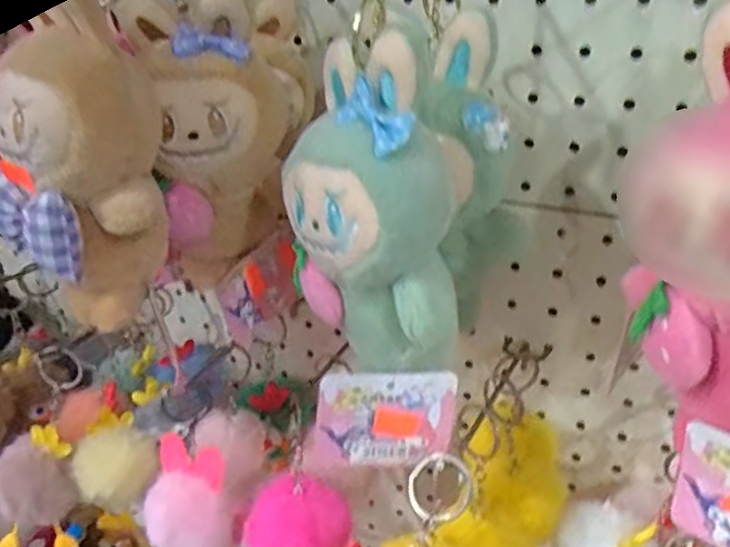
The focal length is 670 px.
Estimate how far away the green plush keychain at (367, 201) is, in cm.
28.9
